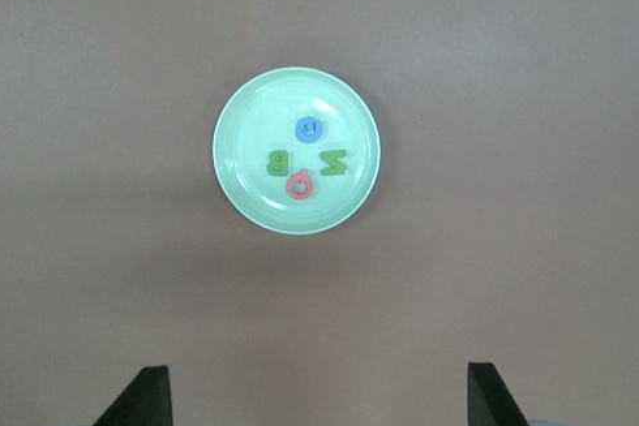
What's the z-distance of the mint green plate near <243, 110> from the camera in mm?
606
Could a parallel gripper set to 100 millimeters close around the mint green plate near <243, 110>? Return a boolean.
False
